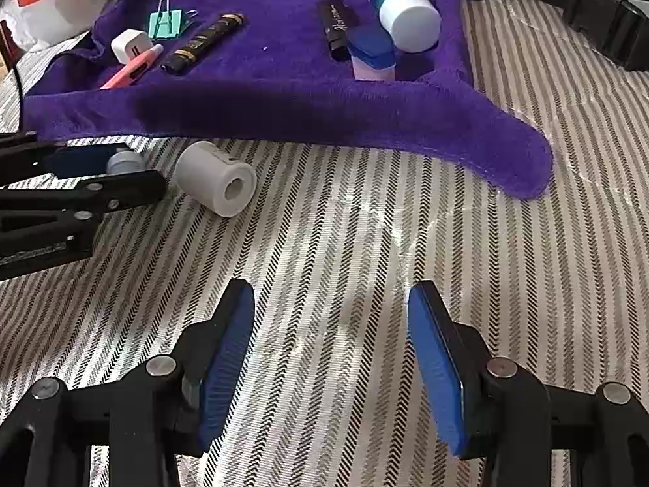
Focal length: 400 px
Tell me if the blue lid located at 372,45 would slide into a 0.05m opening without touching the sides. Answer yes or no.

Yes

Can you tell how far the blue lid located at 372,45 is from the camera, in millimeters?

About 202mm.

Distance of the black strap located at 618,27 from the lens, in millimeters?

212mm, roughly.

